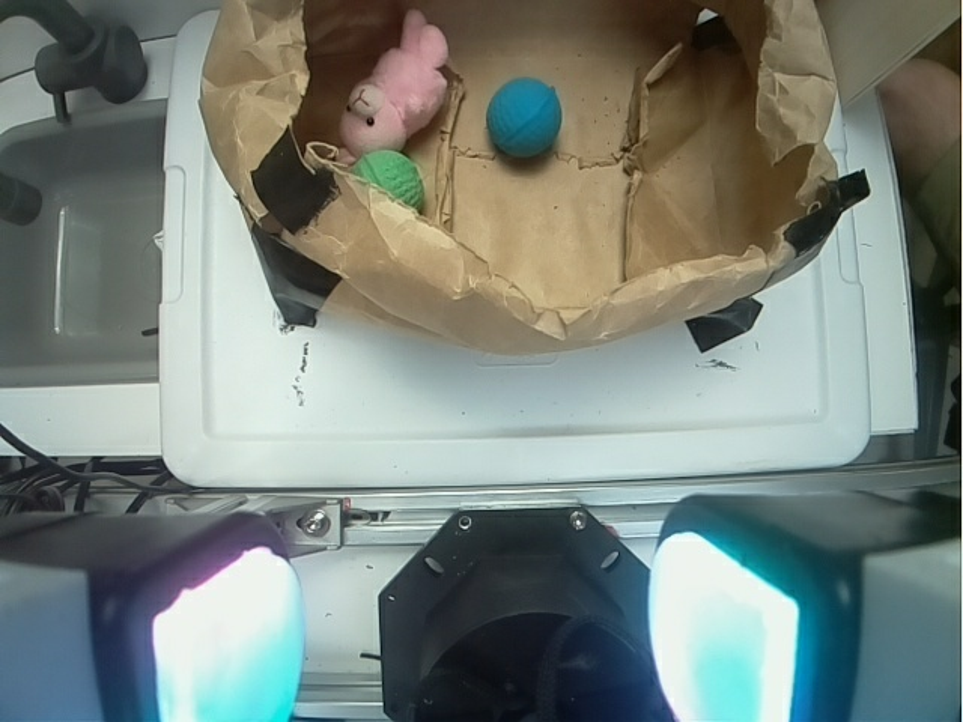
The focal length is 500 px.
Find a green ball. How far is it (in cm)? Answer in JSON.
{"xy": [393, 175], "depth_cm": 24.9}
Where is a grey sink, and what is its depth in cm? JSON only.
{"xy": [74, 254], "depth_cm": 35.0}
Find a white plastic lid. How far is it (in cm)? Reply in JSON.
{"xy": [495, 406], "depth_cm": 28.1}
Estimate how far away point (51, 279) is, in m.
0.348
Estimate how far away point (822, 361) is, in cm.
27.4
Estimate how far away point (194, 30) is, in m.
0.298
